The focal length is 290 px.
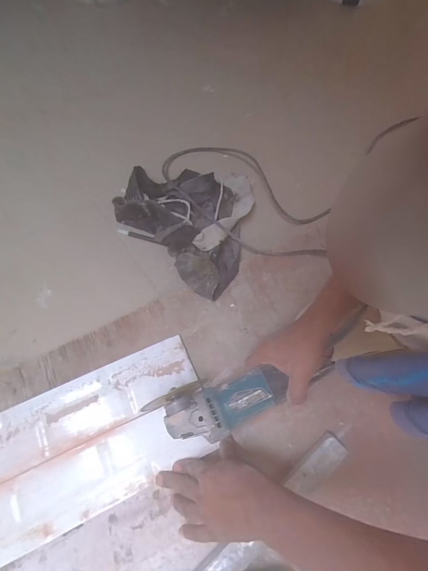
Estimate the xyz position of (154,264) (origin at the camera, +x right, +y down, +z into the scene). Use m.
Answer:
(-0.115, -0.041, 0.558)

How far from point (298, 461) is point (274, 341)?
0.642 ft

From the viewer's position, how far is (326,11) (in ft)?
2.86

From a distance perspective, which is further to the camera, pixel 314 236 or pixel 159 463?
pixel 314 236

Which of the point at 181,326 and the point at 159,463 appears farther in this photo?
the point at 181,326

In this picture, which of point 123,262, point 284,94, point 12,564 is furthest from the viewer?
point 284,94

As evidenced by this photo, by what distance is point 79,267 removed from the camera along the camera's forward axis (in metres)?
0.55

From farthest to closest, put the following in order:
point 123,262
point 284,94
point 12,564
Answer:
point 284,94, point 123,262, point 12,564

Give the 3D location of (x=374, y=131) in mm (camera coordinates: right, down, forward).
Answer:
(852, -819, 1532)

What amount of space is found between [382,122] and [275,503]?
1.81 metres

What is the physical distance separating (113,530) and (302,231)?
0.58 metres

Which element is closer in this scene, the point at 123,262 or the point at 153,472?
the point at 153,472

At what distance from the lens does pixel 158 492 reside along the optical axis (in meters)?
0.42

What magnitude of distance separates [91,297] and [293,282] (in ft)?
1.24

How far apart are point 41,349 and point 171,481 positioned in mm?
297

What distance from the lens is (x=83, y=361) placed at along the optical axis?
47.8 centimetres

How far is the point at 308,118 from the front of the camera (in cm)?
135.1

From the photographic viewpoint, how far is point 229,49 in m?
1.06

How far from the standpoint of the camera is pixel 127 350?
0.49m

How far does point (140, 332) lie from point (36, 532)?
0.29m

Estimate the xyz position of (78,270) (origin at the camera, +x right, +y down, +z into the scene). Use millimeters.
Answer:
(-260, -28, 551)

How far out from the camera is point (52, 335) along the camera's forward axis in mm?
497

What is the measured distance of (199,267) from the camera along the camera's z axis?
513 mm
